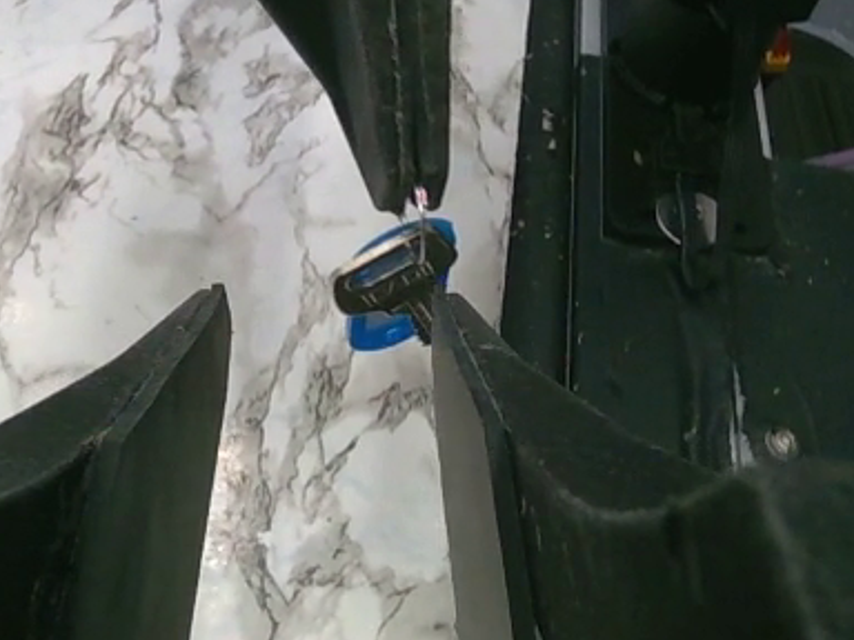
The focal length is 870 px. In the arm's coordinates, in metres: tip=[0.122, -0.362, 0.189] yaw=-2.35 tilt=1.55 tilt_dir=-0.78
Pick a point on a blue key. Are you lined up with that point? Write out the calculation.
Blue key: pixel (394, 281)
Where the gripper would land if lowered vertically: (341, 590)
Error right in the picture ≈ 0.011 m
Error up in the picture ≈ 0.006 m
Picture right, in the arm's axes = (cos(yaw), sin(yaw)) = (cos(-2.35), sin(-2.35)) = (-0.703, -0.711)
Picture up, in the arm's axes = (-sin(yaw), cos(yaw)) = (0.711, -0.703)
Move = error right × picture right + error up × picture up = 0.011 × (-0.703, -0.711) + 0.006 × (0.711, -0.703) = (-0.003, -0.012) m
Target = tip + move = (0.122, -0.362) + (-0.003, -0.012) = (0.119, -0.374) m
Length of the move = √((-0.003)² + (-0.012)²) = 0.012 m
Lined up (within 0.02 m)? 0.012 < 0.02, so yes
